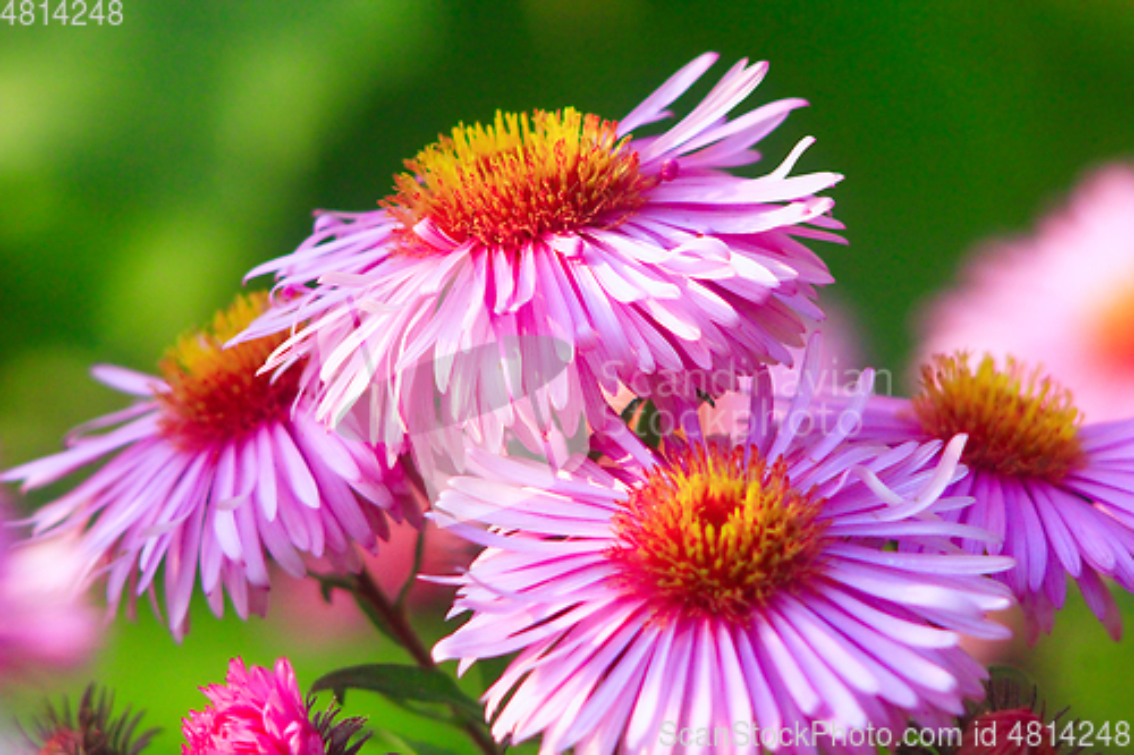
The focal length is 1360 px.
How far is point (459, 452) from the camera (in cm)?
8.9
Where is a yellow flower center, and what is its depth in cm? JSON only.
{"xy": [520, 180], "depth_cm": 9.9}
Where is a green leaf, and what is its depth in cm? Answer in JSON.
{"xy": [400, 685], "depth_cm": 9.6}
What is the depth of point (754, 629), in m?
0.084
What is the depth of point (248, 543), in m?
0.095
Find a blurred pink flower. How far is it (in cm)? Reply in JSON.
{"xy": [252, 715], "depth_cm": 8.7}
